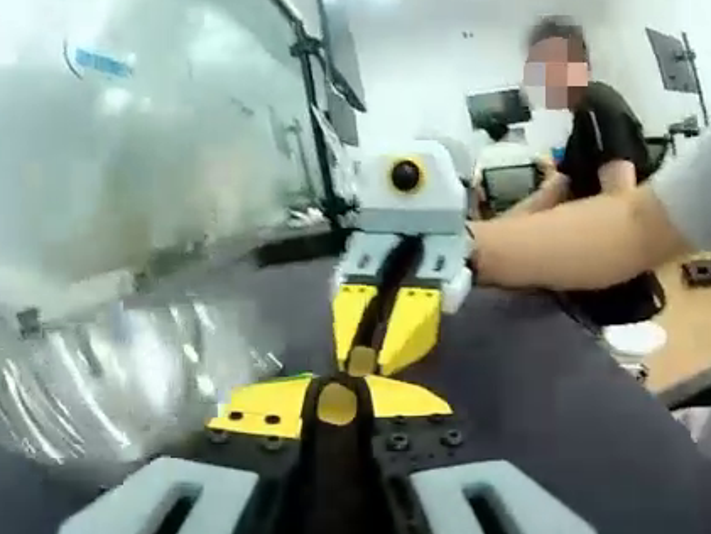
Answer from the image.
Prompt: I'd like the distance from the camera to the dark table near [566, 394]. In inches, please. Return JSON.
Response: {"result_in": 9}

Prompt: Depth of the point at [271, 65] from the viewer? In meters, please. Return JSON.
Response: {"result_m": 1.66}

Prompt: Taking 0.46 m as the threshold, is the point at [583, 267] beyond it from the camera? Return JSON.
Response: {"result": false}

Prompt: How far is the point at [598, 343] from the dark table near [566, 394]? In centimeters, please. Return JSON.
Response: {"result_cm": 8}

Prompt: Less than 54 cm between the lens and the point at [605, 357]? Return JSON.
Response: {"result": true}

